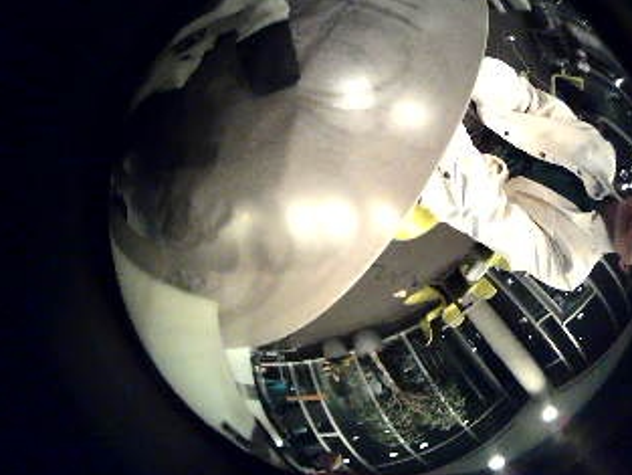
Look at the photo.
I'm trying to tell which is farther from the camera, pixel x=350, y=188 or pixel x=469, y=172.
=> My answer is pixel x=469, y=172.
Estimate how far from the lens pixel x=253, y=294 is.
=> Depth: 5.2 in.
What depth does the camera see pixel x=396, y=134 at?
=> Somewhere near 2.3 in.
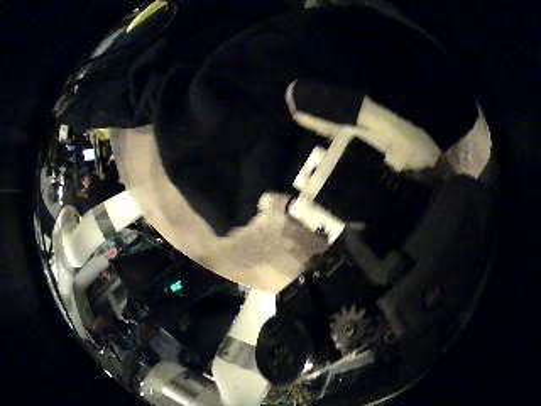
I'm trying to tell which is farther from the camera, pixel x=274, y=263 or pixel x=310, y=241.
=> My answer is pixel x=274, y=263.
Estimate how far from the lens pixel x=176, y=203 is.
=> Depth: 4.5 in.
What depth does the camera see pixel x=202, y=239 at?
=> Somewhere near 4.9 in.
